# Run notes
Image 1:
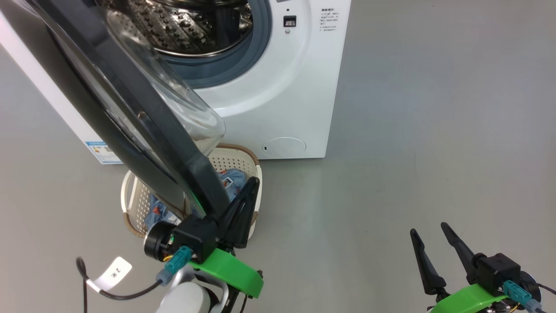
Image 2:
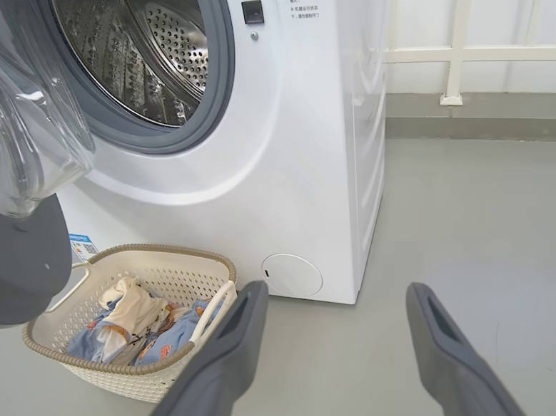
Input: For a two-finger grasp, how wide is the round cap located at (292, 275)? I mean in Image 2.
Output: about 0.101 m
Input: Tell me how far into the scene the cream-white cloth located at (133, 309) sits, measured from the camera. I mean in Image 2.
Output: about 0.531 m
